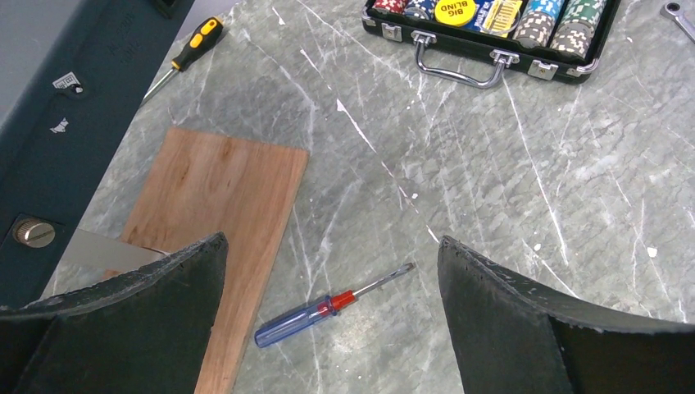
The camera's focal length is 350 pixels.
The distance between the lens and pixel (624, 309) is 342 millimeters.
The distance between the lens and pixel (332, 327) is 393 millimeters.
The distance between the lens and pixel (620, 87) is 414 millimeters.
